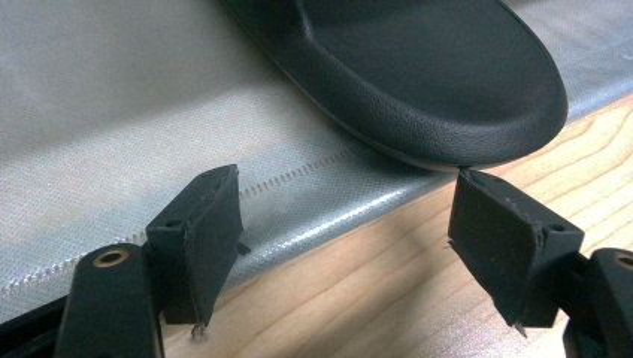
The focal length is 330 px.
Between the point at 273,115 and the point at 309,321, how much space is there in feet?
0.27

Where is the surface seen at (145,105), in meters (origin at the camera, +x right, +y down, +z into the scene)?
(-0.072, -0.031, 0.135)

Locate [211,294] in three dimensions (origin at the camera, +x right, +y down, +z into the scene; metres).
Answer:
(-0.024, 0.026, 0.072)

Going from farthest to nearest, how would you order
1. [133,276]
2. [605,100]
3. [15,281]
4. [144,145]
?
[605,100]
[144,145]
[15,281]
[133,276]

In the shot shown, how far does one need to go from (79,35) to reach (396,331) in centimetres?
19.1

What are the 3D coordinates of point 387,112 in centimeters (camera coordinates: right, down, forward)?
(2.1, -2.0, 9.8)

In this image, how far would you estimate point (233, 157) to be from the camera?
0.405 ft

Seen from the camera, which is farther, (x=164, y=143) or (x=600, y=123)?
(x=600, y=123)

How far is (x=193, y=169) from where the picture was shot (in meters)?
0.12

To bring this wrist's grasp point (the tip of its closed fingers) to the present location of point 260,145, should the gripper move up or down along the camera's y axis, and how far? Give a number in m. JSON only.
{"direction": "up", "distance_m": 0.021}

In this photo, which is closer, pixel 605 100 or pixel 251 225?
pixel 251 225

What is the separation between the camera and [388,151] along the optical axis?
10.3 cm

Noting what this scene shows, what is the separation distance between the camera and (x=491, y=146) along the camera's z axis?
97mm

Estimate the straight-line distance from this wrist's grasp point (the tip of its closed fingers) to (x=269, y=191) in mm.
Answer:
27

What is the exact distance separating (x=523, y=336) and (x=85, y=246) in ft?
0.46

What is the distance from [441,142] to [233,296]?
7.8cm

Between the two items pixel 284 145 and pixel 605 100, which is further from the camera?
pixel 605 100

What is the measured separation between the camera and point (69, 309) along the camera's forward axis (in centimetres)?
5.2

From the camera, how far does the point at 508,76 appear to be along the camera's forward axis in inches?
4.24

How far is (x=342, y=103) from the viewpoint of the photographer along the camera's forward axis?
0.10 meters

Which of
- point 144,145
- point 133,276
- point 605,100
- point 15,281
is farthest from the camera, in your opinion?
point 605,100

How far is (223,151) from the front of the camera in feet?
0.41

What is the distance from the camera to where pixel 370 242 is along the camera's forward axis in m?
0.11

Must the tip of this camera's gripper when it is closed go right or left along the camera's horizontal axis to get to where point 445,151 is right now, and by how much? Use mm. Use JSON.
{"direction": "right", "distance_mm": 29}

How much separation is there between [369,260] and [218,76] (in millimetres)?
103

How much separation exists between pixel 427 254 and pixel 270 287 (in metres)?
0.05

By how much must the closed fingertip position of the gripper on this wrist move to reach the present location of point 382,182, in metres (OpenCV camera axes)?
(0.014, -0.006, 0.003)
